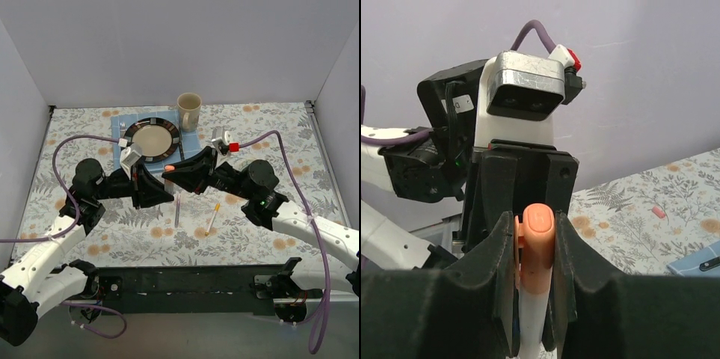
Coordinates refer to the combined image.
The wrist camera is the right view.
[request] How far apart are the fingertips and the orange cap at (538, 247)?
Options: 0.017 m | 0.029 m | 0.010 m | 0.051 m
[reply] 0.029 m
